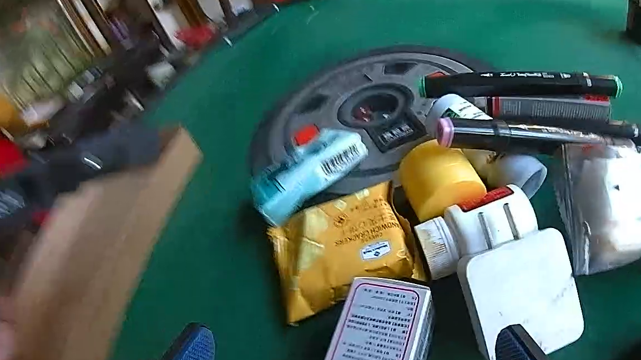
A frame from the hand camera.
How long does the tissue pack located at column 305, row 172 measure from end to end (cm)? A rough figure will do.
About 8 cm, I think.
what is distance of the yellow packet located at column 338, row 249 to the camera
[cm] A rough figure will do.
Somewhere near 17 cm.
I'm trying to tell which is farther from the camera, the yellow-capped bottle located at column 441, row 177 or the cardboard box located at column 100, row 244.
The cardboard box is farther.
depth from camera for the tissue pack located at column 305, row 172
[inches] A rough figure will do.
Estimated at 8 in.
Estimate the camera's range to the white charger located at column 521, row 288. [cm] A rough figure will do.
It's roughly 12 cm from the lens.
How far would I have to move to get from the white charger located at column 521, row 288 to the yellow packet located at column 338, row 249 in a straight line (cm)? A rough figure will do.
Straight line: 9 cm.
